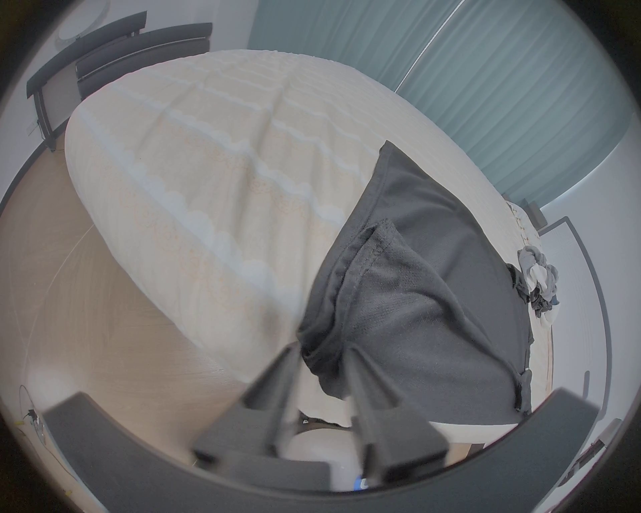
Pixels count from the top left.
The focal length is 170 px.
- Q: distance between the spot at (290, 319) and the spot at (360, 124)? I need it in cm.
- 31.8cm
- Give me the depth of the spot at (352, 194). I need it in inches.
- 6.3in
